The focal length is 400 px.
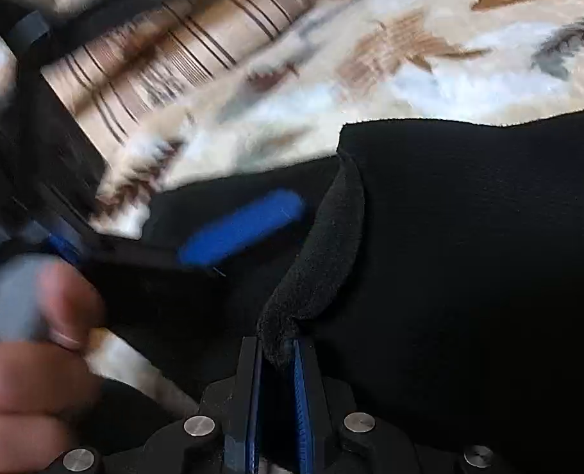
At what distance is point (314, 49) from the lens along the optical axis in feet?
1.34

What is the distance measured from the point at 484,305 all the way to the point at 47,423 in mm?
128

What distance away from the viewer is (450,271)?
110 millimetres

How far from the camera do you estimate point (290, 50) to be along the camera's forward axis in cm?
45.6

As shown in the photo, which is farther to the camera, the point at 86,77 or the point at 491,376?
the point at 86,77

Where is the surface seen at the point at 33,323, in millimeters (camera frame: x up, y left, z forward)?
(-26, 78, 100)

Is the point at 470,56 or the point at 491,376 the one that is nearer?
the point at 491,376

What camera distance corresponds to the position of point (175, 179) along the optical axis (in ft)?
1.29

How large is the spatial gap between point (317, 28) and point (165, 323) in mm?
432

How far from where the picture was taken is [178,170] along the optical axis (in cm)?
40.6

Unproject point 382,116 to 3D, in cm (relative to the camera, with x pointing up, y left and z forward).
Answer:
(7.5, -5.7, 23.5)

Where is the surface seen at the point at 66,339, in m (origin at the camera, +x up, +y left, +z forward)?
(-0.031, 0.069, 0.104)

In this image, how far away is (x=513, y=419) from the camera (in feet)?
0.27

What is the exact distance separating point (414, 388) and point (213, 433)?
0.06 metres

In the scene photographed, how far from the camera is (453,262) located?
111 millimetres

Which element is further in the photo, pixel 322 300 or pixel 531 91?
pixel 531 91

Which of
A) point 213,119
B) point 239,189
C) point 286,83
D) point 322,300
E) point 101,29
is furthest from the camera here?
point 213,119

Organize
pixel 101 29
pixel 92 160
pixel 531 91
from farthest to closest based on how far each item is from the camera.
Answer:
1. pixel 92 160
2. pixel 531 91
3. pixel 101 29

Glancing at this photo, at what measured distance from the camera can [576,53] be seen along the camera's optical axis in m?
0.17

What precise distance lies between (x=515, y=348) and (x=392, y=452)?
0.156 feet

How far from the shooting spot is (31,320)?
100 mm
